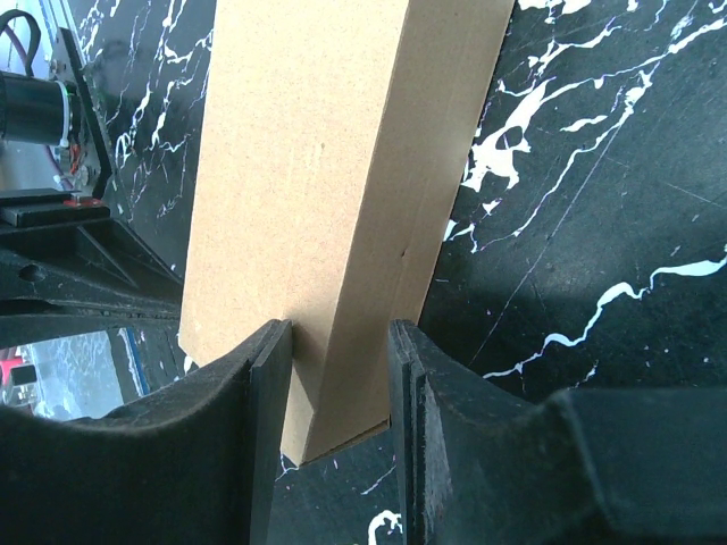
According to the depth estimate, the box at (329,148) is 130 mm from the camera.
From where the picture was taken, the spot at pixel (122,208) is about 388 mm away.
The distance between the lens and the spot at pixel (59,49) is 463 mm.
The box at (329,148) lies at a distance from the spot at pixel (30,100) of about 422 mm.
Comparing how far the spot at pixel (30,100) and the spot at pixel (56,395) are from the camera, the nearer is the spot at pixel (30,100).
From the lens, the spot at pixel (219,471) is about 74 mm away.
